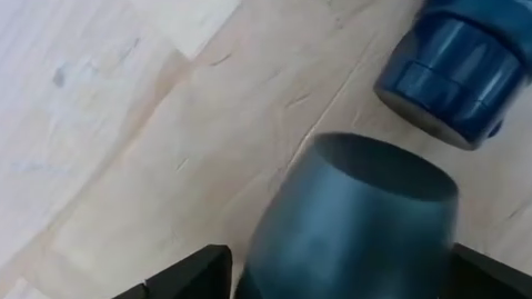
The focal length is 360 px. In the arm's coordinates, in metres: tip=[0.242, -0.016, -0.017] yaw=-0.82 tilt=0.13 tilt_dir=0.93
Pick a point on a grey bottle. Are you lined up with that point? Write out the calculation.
Grey bottle: pixel (347, 257)
Spot straight below the gripper: (332, 251)
Error right in the image ≈ 0.000 m
Error up in the image ≈ 0.012 m
Image right, in the arm's axes = (cos(yaw), sin(yaw)) = (cos(-0.82), sin(-0.82)) = (0.682, -0.731)
Image up, in the arm's axes = (-sin(yaw), cos(yaw)) = (0.731, 0.682)
Move = error right · image right + error up · image up = 0.000 · (0.682, -0.731) + 0.012 · (0.731, 0.682) = (0.009, 0.008) m
Target = tip + move = (0.242, -0.016) + (0.009, 0.008) = (0.251, -0.008) m
Distance to move = √(0.009² + 0.008²) = 0.012 m
Lined up (within 0.02 m)? 0.012 < 0.02, so yes
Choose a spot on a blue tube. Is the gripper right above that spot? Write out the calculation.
Blue tube: pixel (497, 40)
Spot straight below the gripper: (332, 251)
Error right in the image ≈ 0.029 m
Error up in the image ≈ 0.055 m
Image right, in the arm's axes = (cos(yaw), sin(yaw)) = (cos(-0.82), sin(-0.82)) = (0.682, -0.731)
Image up, in the arm's axes = (-sin(yaw), cos(yaw)) = (0.731, 0.682)
Move = error right · image right + error up · image up = 0.029 · (0.682, -0.731) + 0.055 · (0.731, 0.682) = (0.060, 0.016) m
Target = tip + move = (0.242, -0.016) + (0.060, 0.016) = (0.302, 0.000) m
Distance to move = √(0.060² + 0.016²) = 0.062 m
Lined up (within 0.02 m)? 0.062 ≥ 0.02, so no
